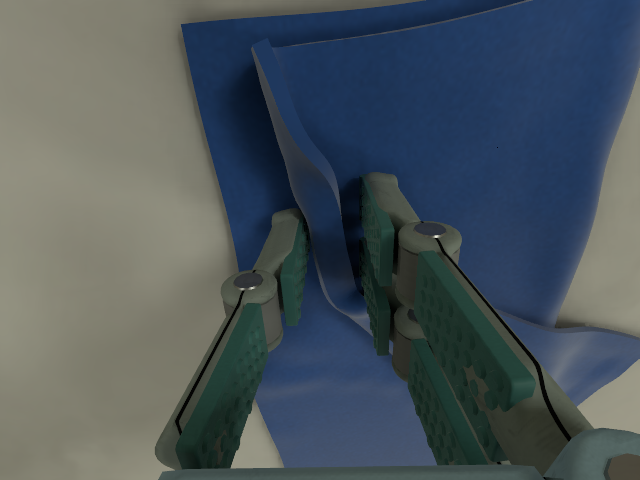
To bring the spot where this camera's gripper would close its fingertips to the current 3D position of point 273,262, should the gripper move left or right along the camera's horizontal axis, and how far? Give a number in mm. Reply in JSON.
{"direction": "left", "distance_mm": 19}

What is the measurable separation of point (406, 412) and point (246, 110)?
201 mm

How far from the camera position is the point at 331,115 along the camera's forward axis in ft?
0.43

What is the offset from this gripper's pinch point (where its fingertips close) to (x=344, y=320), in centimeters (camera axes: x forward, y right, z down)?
(5.6, 0.7, 3.7)

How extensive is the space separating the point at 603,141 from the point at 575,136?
1.2 centimetres

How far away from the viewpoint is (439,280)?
0.236 feet

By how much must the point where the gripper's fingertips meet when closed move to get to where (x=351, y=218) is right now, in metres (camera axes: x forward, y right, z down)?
(0.021, 0.008, -0.012)

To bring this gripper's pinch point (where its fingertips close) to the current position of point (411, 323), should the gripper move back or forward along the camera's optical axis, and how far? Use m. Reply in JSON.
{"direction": "back", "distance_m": 0.032}

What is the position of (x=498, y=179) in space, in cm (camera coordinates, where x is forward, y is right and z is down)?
(15.0, 7.3, -2.5)

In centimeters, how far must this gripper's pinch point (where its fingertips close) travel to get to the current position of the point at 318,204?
1.9

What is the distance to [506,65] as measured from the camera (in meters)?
0.13

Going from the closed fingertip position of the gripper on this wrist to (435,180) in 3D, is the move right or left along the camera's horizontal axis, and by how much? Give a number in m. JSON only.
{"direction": "right", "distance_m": 0.041}

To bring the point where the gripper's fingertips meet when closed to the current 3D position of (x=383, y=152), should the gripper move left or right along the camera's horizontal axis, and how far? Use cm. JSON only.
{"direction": "right", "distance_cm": 1.9}

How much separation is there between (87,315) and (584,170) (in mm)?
225

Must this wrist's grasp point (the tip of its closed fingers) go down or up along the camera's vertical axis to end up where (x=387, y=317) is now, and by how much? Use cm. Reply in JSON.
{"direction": "down", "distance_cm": 1.9}

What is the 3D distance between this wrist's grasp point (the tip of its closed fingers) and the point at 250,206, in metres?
0.04

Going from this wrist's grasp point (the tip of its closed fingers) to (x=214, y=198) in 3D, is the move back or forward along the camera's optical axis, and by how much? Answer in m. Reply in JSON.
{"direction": "forward", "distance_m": 0.019}

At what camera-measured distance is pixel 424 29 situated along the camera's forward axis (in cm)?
11.8

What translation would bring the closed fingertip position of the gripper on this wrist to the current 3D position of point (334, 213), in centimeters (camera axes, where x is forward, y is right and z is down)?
(-1.0, 0.0, -1.2)

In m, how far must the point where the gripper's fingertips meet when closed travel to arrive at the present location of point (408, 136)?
0.05
